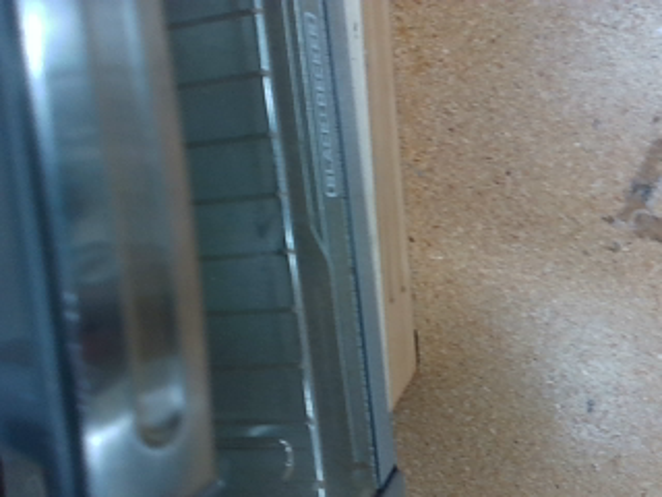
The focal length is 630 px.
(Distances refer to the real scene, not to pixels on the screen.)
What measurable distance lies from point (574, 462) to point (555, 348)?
5.7cm

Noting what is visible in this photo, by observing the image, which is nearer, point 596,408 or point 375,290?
point 375,290

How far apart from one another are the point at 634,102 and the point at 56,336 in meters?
0.276

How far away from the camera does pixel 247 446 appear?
0.212 meters

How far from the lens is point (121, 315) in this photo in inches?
2.92

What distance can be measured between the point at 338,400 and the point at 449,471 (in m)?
0.129

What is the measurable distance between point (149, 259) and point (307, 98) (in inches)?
5.76

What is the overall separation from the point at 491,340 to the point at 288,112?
0.169m

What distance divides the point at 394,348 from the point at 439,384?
0.052 metres

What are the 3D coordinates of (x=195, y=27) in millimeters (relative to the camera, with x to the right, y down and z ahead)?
(-45, -67, 194)

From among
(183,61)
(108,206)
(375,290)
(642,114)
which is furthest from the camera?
(642,114)

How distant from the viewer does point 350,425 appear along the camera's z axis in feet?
0.787

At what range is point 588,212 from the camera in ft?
0.961

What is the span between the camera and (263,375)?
0.673 feet

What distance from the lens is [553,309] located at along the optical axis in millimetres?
303

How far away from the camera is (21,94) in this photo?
0.067 m

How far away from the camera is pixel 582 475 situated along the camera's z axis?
0.309m

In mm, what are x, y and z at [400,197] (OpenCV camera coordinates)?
(29, -24, 310)

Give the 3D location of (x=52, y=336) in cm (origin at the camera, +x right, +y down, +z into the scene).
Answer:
(-3.2, 1.0, 7.1)

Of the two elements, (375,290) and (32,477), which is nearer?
(32,477)

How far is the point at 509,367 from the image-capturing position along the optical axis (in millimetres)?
312

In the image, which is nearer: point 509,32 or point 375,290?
point 375,290

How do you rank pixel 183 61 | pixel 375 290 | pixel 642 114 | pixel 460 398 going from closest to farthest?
pixel 183 61 → pixel 375 290 → pixel 642 114 → pixel 460 398
